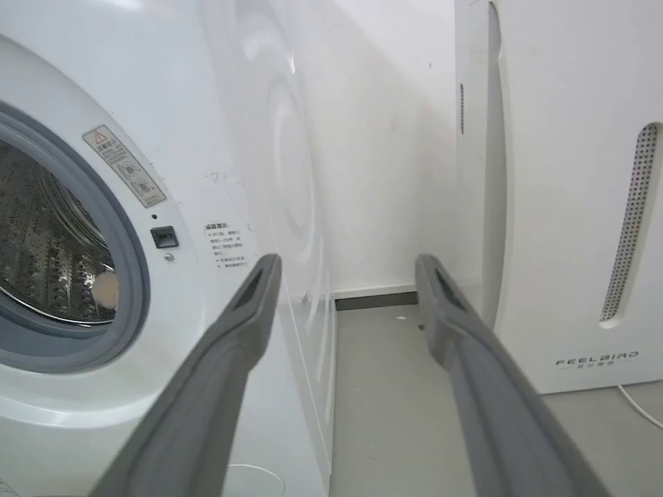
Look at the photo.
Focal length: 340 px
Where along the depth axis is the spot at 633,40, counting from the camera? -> About 13.9 inches.
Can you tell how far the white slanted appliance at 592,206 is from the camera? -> Approximately 17.3 inches.
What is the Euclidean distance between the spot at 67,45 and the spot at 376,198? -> About 26.7 inches apart.
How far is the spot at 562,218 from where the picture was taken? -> Roughly 17.7 inches from the viewpoint.
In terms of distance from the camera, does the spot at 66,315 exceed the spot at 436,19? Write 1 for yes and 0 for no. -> 0
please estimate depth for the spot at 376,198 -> Roughly 33.6 inches from the viewpoint.
